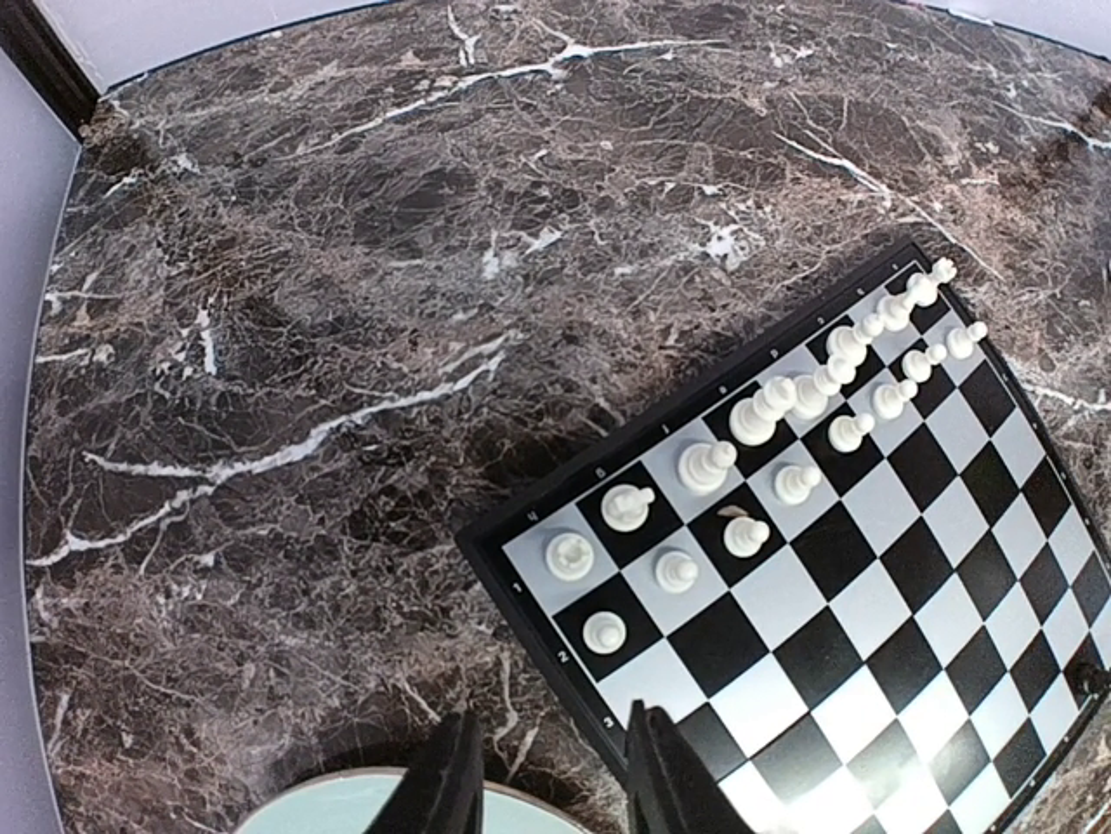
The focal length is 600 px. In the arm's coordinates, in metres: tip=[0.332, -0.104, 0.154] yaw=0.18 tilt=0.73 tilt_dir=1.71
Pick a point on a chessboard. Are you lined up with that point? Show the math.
Chessboard: at (865, 673)
Where the gripper would land if it went straight down: (542, 665)
Gap right in the picture ≈ 0.135 m
Gap up in the picture ≈ -0.015 m
Picture right, in the arm's axes = (cos(yaw), sin(yaw)) = (cos(0.18), sin(0.18)) = (0.984, 0.179)
Picture up, in the arm's axes = (-sin(yaw), cos(yaw)) = (-0.179, 0.984)
Move = gap right × picture right + gap up × picture up = 0.135 × (0.984, 0.179) + (-0.015) × (-0.179, 0.984) = (0.136, 0.009) m
Target = tip + move = (0.332, -0.104) + (0.136, 0.009) = (0.468, -0.095) m
Length of the move = √(0.136² + 0.009²) = 0.136 m
Lined up (within 0.02 m)? 0.136 ≥ 0.02, so no
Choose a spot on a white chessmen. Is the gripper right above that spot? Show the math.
White chessmen: at (703, 461)
Where the gripper would land if it went straight down: (542, 665)
Gap right in the picture ≈ 0.059 m
Gap up in the picture ≈ 0.073 m
Picture right, in the arm's axes = (cos(yaw), sin(yaw)) = (cos(0.18), sin(0.18)) = (0.984, 0.179)
Picture up, in the arm's axes = (-sin(yaw), cos(yaw)) = (-0.179, 0.984)
Move = gap right × picture right + gap up × picture up = 0.059 × (0.984, 0.179) + 0.073 × (-0.179, 0.984) = (0.045, 0.082) m
Target = tip + move = (0.332, -0.104) + (0.045, 0.082) = (0.377, -0.022) m
Length of the move = √(0.045² + 0.082²) = 0.094 m
Lined up (within 0.02 m)? 0.094 ≥ 0.02, so no
